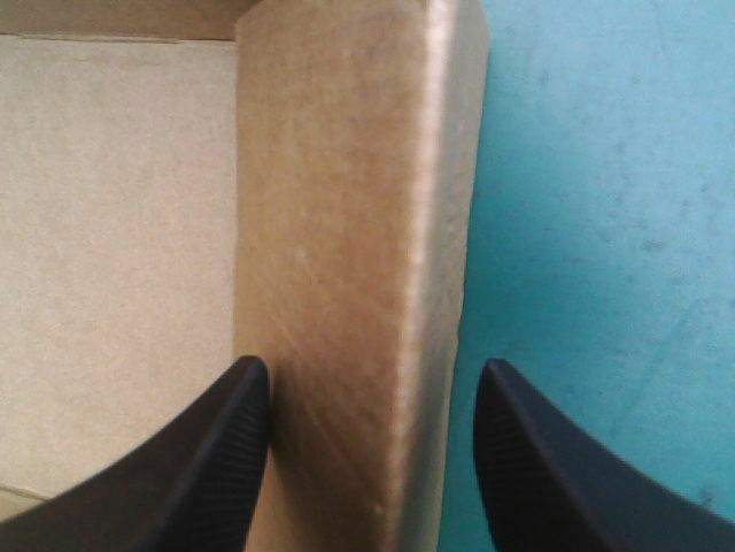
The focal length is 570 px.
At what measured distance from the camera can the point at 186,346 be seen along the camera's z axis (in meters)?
0.202

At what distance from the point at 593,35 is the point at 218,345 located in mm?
152

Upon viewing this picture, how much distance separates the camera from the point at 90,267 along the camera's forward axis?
208 millimetres

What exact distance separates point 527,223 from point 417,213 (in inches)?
3.61

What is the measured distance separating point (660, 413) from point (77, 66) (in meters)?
0.212

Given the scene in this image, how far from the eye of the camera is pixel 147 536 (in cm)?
6.0

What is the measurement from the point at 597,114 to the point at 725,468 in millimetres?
108

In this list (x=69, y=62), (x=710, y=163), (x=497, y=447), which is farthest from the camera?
(x=69, y=62)

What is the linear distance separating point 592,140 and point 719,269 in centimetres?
4.9

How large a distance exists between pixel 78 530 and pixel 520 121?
5.74 inches

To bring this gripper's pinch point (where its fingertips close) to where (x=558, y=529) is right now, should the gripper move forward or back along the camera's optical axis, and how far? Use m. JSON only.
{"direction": "back", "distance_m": 0.048}

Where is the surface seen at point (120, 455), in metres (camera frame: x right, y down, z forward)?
(-0.092, 0.078, 0.215)

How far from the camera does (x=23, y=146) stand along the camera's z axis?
20.7 cm

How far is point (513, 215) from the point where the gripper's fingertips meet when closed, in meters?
0.076

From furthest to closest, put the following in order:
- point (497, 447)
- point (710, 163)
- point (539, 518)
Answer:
point (710, 163), point (497, 447), point (539, 518)

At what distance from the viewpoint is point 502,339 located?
0.576 feet

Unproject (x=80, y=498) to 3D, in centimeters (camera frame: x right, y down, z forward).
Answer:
(-3.4, 3.0, 6.9)

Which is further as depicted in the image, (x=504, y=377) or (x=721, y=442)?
(x=721, y=442)

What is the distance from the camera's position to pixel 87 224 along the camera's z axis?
0.674ft

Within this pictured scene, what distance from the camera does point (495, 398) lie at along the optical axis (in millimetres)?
104

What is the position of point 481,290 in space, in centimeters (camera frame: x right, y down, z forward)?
(3.6, 1.3, 17.5)

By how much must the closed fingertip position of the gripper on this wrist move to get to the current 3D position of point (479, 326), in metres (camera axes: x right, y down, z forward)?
(0.034, -0.008, 0.054)

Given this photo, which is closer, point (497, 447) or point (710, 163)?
point (497, 447)

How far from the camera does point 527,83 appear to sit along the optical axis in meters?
0.164

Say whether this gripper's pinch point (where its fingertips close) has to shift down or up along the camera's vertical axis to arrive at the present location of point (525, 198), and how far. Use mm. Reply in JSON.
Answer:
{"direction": "up", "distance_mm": 47}

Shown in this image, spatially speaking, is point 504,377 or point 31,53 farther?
point 31,53

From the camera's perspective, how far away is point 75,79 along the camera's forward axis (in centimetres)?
19.1
